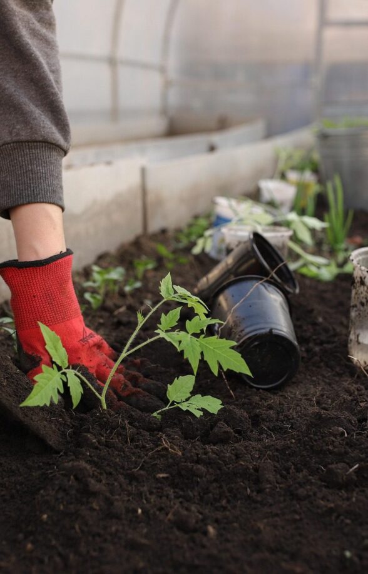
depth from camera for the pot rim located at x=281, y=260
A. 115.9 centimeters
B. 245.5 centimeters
A. 115.9 centimeters

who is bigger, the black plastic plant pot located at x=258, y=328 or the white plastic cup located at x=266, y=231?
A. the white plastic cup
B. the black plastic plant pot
B. the black plastic plant pot

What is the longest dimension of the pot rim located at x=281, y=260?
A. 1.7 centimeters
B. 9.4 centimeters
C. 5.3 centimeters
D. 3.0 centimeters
B. 9.4 centimeters

